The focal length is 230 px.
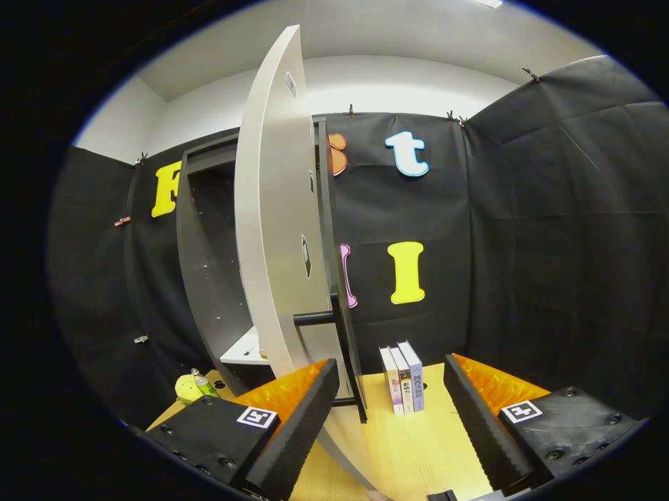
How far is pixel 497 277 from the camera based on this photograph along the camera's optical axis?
2.600 feet

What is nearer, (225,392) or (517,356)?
(517,356)

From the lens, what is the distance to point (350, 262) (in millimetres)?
1002

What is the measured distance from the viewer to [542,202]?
0.52m

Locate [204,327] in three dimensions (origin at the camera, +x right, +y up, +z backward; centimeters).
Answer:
(-33.8, -20.6, -49.3)

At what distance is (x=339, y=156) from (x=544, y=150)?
2.723ft

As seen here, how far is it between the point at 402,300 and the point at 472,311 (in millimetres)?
379

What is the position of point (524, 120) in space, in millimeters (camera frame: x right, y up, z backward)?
(621, 559, -492)

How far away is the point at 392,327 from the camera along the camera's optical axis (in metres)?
1.01

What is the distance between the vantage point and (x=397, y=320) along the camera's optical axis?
1.01 m

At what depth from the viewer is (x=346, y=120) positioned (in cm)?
99.4

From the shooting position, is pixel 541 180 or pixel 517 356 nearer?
pixel 541 180

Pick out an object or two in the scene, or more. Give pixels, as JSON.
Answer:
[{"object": "wooden table", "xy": [411, 452]}, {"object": "yellow-green toy", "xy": [186, 388]}]

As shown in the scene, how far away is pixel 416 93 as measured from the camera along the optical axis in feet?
3.21

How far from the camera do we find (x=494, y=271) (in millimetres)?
807

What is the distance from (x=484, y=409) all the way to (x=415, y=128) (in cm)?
124.0

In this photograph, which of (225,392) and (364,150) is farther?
(364,150)

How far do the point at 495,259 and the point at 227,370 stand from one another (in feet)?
3.49
